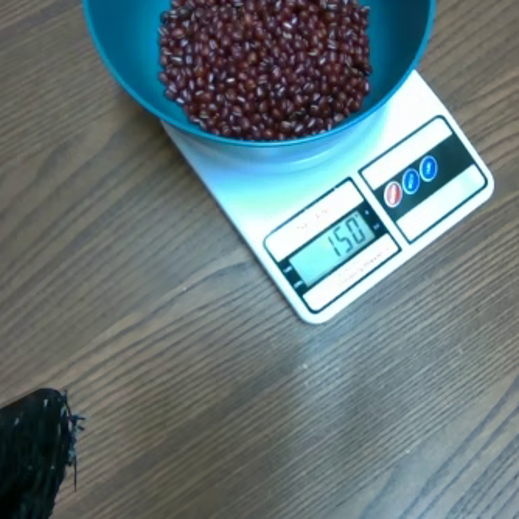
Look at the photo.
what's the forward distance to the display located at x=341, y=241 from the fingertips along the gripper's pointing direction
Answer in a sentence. The approach-axis offset between the TCP and the display located at x=341, y=241 is 20.3 cm.
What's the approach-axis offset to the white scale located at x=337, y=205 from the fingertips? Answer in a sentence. Depth-wise, along the approach, the white scale lies in front of the fingers by 21.3 cm.
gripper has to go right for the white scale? Yes.
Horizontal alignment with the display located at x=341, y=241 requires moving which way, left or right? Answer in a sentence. Relative to the end effector, the display located at x=341, y=241 falls on the right.
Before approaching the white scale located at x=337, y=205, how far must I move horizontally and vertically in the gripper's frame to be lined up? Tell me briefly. It's 1.3 cm to the right and 4.3 cm down.
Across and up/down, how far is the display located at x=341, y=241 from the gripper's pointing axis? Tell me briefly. Shift 1.4 cm to the right and 6.2 cm down.
